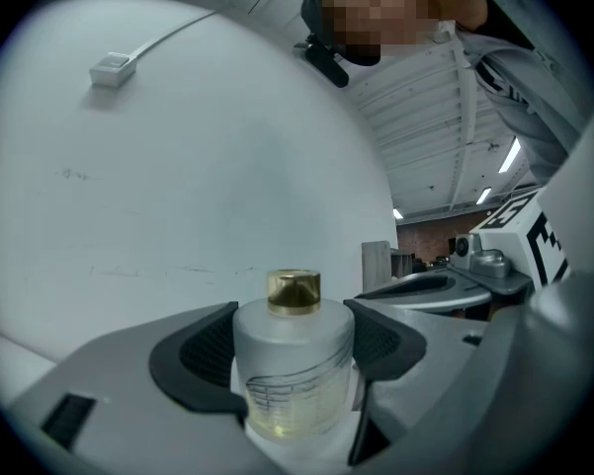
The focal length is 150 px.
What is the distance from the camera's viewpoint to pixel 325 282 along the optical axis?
0.46 m

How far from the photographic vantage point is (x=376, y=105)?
1245 millimetres

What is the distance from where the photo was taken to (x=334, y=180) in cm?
55.3

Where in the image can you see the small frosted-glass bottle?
(294,367)

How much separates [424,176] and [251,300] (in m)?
3.83

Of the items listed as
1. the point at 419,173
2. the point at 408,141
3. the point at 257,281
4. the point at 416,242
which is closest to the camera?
the point at 257,281

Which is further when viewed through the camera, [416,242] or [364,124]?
[416,242]

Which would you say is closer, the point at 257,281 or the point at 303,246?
the point at 257,281

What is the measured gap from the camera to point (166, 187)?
0.20 metres

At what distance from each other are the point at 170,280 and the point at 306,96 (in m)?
0.81

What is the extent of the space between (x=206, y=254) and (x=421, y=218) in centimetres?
666.2

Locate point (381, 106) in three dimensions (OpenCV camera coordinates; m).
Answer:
(0.982, -1.513, 1.245)

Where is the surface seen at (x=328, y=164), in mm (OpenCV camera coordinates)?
(124, -284, 538)

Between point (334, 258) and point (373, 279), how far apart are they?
288mm

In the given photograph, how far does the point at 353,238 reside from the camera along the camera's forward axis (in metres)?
0.61

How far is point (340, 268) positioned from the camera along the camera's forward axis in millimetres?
522

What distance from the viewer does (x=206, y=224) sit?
24.4 cm

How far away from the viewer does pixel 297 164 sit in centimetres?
41.5
